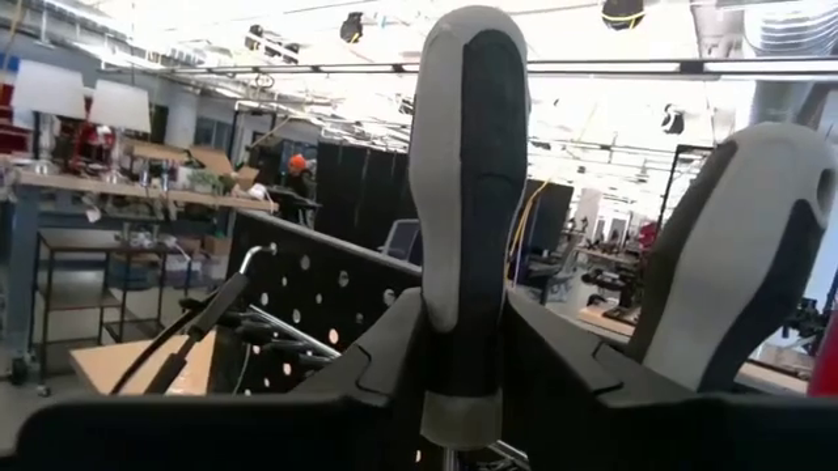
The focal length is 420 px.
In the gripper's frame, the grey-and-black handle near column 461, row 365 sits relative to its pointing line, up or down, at 0.001 meters down.
